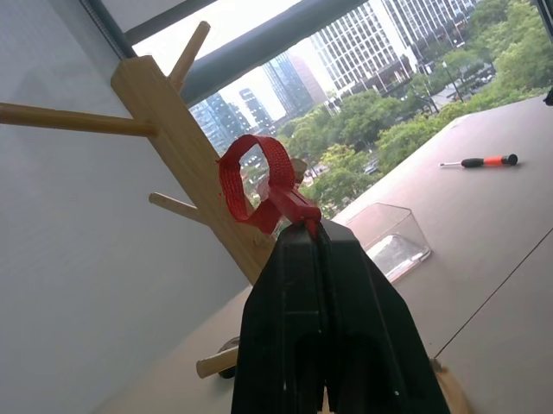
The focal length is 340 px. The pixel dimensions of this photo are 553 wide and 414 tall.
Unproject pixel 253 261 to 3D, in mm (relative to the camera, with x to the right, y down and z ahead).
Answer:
(-12, 28, 180)

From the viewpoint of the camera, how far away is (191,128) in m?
0.170

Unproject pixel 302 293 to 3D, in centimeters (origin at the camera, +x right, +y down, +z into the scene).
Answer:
(0.5, 1.7, 6.6)

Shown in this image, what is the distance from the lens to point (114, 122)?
0.165 m

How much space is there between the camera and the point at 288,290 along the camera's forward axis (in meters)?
0.067

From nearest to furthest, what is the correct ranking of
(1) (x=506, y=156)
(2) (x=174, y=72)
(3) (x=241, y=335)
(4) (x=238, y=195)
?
1. (3) (x=241, y=335)
2. (4) (x=238, y=195)
3. (2) (x=174, y=72)
4. (1) (x=506, y=156)

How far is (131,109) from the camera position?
16.7cm

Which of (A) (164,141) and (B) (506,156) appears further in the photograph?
(B) (506,156)

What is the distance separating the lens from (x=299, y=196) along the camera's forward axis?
0.103 metres

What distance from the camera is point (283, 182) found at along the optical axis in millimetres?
105

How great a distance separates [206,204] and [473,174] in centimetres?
48.7

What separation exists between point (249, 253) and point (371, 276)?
0.378ft

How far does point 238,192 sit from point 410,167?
70.9 cm

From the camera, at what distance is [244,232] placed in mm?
176

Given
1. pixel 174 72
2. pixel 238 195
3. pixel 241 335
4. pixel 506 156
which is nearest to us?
pixel 241 335

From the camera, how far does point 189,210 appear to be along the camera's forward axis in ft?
0.662

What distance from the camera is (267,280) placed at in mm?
71

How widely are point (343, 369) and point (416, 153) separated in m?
0.838

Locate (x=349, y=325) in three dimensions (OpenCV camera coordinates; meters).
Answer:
(0.013, 0.021, 0.061)

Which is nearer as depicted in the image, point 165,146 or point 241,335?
point 241,335

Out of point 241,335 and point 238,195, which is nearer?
point 241,335

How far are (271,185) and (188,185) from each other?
7.9cm

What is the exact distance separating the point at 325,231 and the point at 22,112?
13.7 cm
